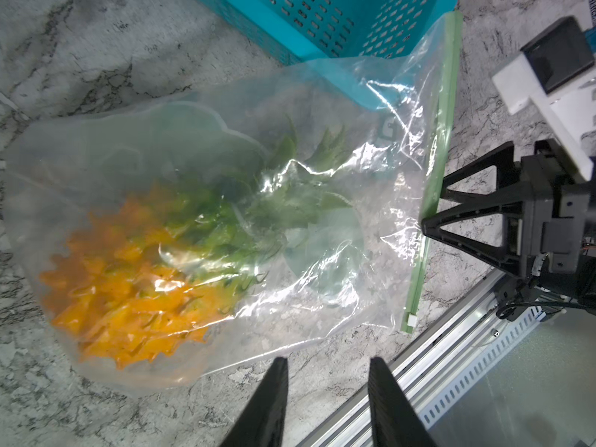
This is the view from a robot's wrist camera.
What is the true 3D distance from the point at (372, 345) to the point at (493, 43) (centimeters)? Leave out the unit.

41

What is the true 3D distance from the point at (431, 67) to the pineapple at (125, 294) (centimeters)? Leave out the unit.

24

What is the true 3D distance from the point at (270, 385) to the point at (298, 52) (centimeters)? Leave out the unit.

17

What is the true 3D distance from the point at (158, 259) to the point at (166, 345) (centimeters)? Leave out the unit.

6

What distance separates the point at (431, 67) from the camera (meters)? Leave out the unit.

0.16

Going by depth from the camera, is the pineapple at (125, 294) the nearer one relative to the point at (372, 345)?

Yes

